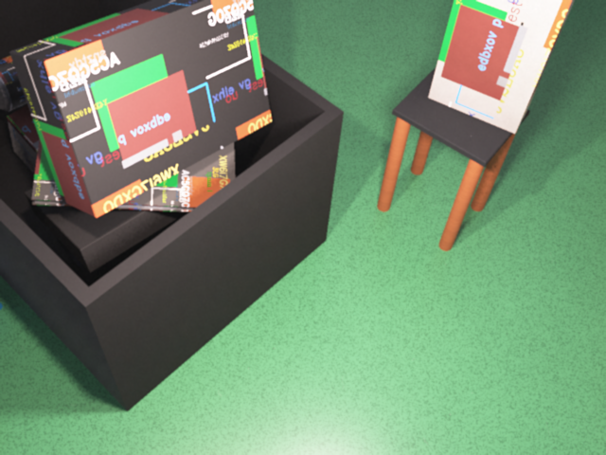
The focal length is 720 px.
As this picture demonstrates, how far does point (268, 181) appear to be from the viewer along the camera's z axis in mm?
659

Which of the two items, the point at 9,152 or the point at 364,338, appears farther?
the point at 9,152

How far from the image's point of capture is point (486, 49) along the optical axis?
2.274ft

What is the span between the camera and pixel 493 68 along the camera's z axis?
70.4cm

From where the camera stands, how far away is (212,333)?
0.778 metres

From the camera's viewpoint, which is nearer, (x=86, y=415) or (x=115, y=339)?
(x=115, y=339)

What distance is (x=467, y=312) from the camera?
822mm

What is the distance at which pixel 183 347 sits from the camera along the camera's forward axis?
74.2 centimetres

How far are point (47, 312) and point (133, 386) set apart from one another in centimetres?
11.4

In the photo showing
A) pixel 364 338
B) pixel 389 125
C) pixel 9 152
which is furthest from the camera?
pixel 389 125

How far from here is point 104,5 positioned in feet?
2.920

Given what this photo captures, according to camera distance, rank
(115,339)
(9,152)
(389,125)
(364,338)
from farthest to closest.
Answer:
(389,125)
(9,152)
(364,338)
(115,339)

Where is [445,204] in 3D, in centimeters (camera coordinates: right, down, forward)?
(18.0, -2.9, 91.0)

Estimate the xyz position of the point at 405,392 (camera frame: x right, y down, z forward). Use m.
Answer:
(0.109, 0.175, 0.763)

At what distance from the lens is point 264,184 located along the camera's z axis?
65.7cm

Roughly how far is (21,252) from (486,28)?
18.34 inches

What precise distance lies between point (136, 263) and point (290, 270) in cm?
28.5

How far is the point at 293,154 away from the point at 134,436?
0.324 metres

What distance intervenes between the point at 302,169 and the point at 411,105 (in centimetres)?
15.3

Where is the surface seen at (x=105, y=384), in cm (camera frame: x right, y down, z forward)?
(-20.0, 15.9, 73.2)

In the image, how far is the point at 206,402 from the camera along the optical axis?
0.746 metres

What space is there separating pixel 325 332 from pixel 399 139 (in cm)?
22.7

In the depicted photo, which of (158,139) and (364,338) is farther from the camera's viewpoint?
(364,338)
